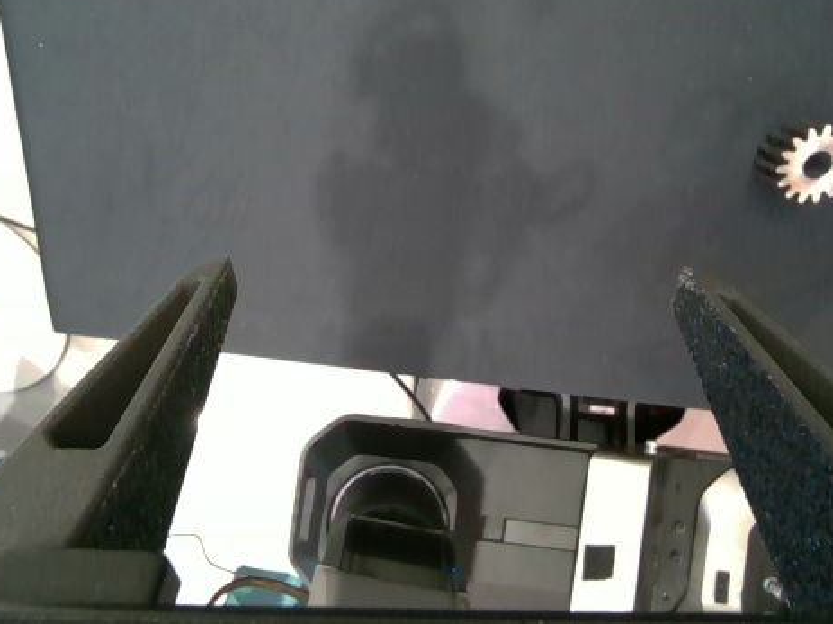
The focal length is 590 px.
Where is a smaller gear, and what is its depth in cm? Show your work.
Location: (808, 155)
Edge pixels: (807, 124), (807, 200)
Span in the image = 200 - 124 = 76 px
Real span: about 4.1 cm
Distance = focal length * real span / span in the image = 590 * 4.1 / 76 = 31.8 cm
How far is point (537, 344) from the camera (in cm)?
38.9
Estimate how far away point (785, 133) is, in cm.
32.2
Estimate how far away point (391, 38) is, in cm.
31.5
